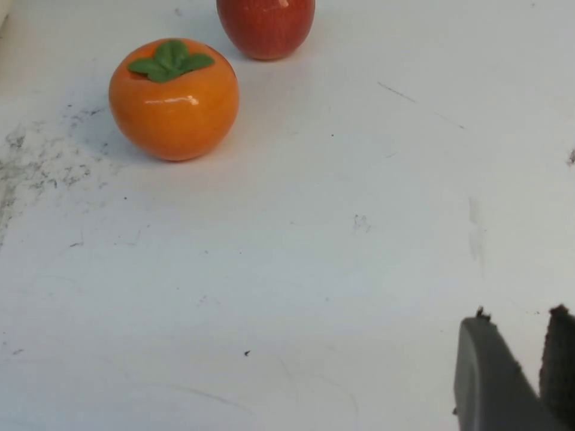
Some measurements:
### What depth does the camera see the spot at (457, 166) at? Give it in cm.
35.9 centimetres

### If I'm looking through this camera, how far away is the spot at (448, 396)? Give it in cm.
23.8 centimetres

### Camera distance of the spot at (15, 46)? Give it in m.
0.525 metres

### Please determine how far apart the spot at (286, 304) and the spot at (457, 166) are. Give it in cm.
15.9 centimetres

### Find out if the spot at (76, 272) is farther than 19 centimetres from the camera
Yes

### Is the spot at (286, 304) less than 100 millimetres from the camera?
No

